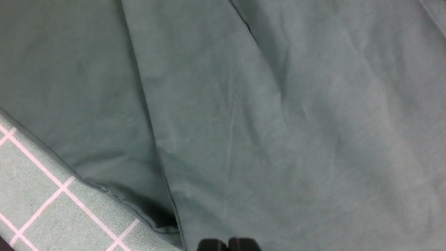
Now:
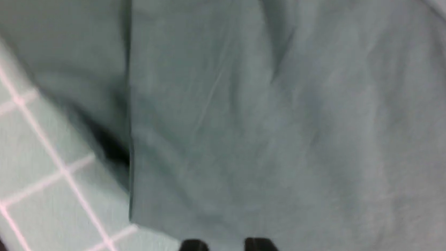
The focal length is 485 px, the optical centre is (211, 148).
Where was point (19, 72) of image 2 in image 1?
[56, 163]
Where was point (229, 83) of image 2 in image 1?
[243, 117]
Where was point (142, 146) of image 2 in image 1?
[183, 200]
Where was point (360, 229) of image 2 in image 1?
[408, 217]
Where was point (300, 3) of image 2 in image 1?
[287, 25]
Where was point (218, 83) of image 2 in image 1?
[233, 121]
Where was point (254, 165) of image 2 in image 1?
[288, 185]
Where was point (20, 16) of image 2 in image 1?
[44, 115]
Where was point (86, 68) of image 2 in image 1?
[112, 143]
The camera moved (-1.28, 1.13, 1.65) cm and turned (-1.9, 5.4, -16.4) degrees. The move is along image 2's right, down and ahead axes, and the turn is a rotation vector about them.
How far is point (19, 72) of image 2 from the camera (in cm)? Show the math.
Same point in image 1: (56, 163)
Lens distortion: small
With the camera's turn undone = (56, 163) rotated by (1.9, -5.4, 16.4) degrees = (9, 95)
Parallax in y = 95 - 72 = 23 px
Pixels from centre = 95 - 148 = -53 px
Depth = (focal length * move down - pixels from centre * move ahead) / parallax = (485 * 1.13 - (-53) * 1.65) / 23 = (548.05 - (-87.45)) / 23 = 635.5 / 23 = 27.6 cm
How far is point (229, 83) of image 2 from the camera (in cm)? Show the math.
Same point in image 1: (243, 117)
Lens distortion: small
With the camera's turn undone = (243, 117) rotated by (1.9, -5.4, 16.4) degrees = (208, 105)
Parallax in y = 105 - 83 = 22 px
Pixels from centre = 105 - 148 = -43 px
Depth = (focal length * move down - pixels from centre * move ahead) / parallax = (485 * 1.13 - (-43) * 1.65) / 22 = (548.05 - (-70.95)) / 22 = 619 / 22 = 28.1 cm
